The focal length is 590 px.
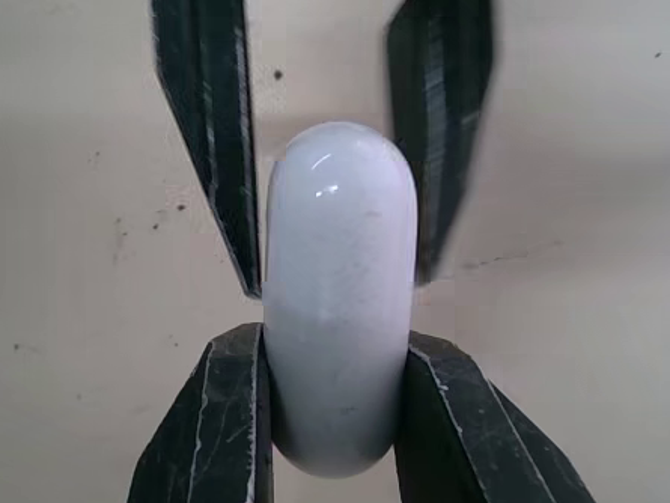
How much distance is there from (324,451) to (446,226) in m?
0.045

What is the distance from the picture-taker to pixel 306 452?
0.080 meters

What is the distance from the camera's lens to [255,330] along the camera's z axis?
88 mm

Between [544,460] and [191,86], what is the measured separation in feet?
0.241

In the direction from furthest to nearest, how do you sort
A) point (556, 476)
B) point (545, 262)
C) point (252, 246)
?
point (545, 262) > point (252, 246) > point (556, 476)

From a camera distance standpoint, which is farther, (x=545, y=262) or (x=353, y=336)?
(x=545, y=262)

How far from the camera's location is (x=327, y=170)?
0.076 m

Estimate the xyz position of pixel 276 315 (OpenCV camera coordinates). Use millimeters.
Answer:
(-8, 9, 80)

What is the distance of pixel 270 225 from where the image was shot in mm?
80

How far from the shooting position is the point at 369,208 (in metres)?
0.075

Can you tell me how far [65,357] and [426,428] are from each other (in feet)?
0.363

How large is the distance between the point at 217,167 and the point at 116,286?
0.079 metres

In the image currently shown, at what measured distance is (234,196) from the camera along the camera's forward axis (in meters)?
0.093

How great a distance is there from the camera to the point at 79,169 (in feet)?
0.556

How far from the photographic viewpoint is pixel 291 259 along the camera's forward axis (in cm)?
7.7

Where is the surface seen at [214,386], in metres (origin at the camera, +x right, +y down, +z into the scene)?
(-0.015, 0.017, 0.072)

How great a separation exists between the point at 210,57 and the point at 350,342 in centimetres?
5.2

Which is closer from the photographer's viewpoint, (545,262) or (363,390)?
(363,390)

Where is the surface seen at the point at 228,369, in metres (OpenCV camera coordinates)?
(-0.014, 0.016, 0.075)

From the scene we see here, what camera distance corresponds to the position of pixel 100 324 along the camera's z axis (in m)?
0.152

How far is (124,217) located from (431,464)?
12.3 centimetres

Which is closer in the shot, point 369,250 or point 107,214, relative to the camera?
point 369,250

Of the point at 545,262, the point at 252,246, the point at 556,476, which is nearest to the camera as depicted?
the point at 556,476
